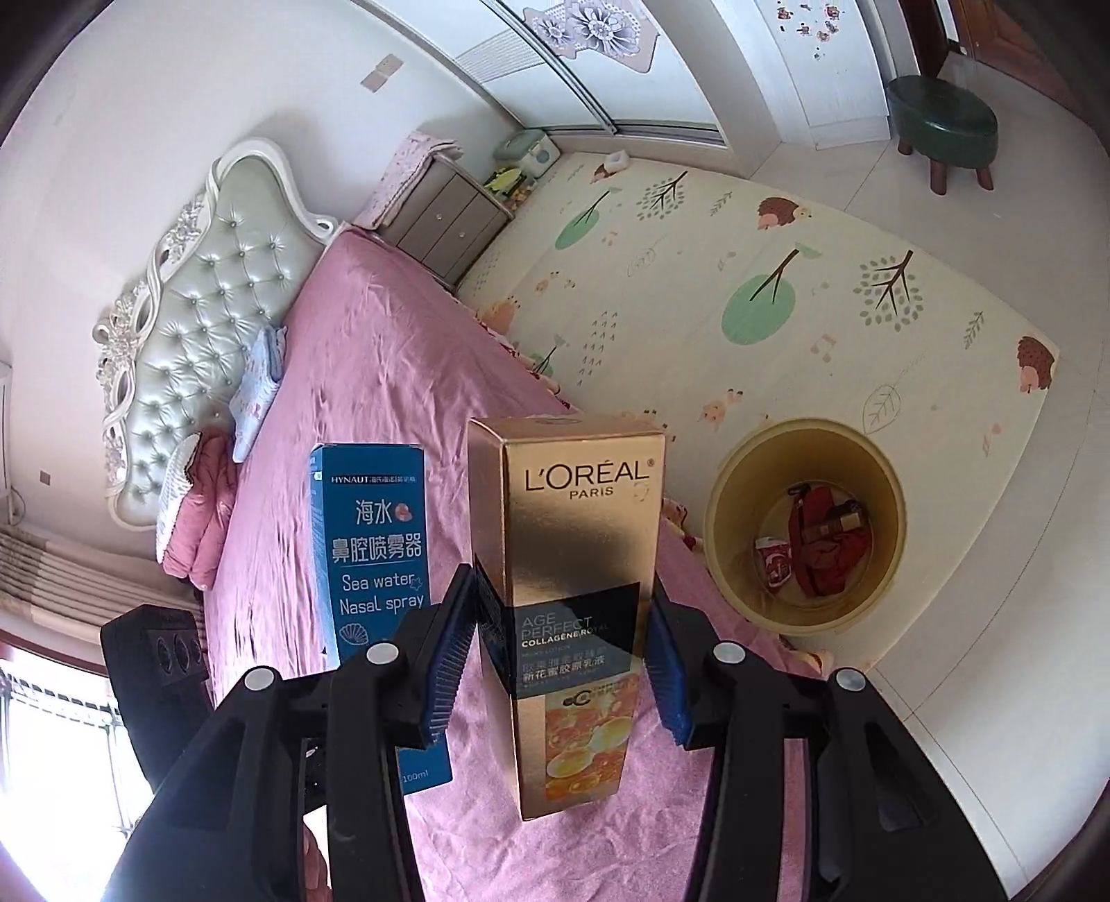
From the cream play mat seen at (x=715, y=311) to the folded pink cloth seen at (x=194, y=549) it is 2199 mm.
